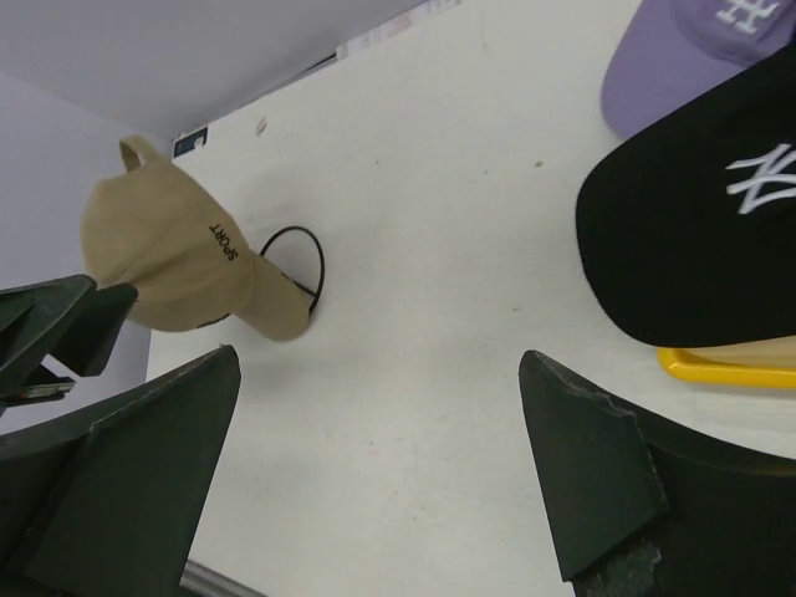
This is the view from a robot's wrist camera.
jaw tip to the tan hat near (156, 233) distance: 39.3 cm.
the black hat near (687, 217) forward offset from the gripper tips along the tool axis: 14.2 cm.
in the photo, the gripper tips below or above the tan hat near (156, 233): Below.
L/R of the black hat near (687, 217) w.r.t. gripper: Right.
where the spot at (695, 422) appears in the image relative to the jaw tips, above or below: Below.
